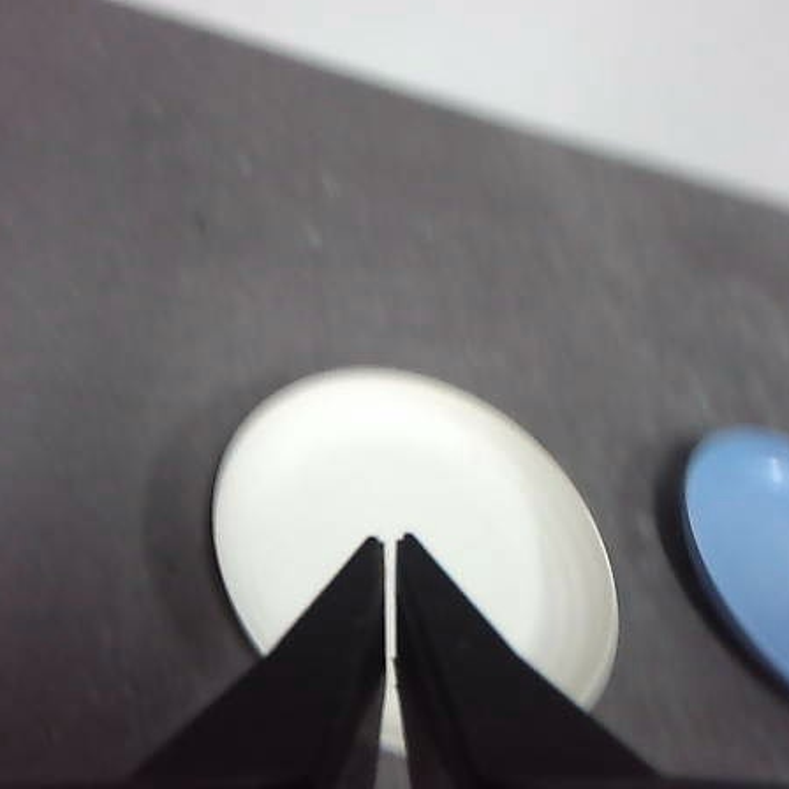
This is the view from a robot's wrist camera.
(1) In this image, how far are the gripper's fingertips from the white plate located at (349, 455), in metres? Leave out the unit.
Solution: 0.299
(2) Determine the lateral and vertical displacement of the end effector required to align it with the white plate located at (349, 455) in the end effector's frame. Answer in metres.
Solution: 0.023 to the left / 0.120 down
